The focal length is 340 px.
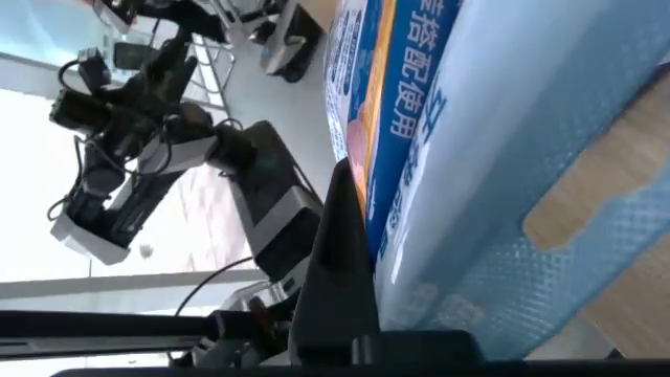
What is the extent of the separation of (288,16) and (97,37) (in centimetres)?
230.6

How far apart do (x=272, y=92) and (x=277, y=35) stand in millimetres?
500

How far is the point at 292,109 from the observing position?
2094 millimetres

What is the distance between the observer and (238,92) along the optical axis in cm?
279.7

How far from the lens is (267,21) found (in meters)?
1.91

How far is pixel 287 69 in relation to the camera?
1.97 metres

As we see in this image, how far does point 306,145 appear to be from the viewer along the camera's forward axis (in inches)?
75.62

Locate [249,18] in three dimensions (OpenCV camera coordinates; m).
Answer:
(-0.477, -0.931, 1.902)

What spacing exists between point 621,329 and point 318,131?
1.66 m

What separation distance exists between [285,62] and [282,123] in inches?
15.31

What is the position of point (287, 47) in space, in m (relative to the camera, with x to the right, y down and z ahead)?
(-0.260, -0.748, 1.859)

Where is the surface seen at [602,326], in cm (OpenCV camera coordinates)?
(21.9, 11.6, 27.9)

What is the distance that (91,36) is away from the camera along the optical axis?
9.938 feet

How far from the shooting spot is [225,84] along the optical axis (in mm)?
3034

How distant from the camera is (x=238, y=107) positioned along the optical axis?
2760mm

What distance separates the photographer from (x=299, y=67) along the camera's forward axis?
1.98 meters

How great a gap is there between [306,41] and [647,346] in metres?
1.92
